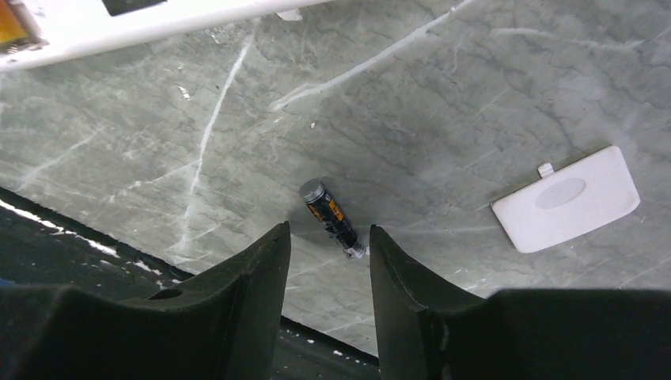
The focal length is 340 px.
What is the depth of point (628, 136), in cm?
12.4
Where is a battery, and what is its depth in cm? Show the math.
Position in the image: (315, 194)
Edges: (323, 227), (344, 212)
Span in pixels = sqrt((344 - 323)^2 + (227 - 212)^2) = 26 px
Actual span: about 1.1 cm
Distance = focal length * actual span / span in pixels = 340 * 1.1 / 26 = 14.4 cm
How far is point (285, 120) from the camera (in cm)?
12.5
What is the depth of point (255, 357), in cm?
8.9
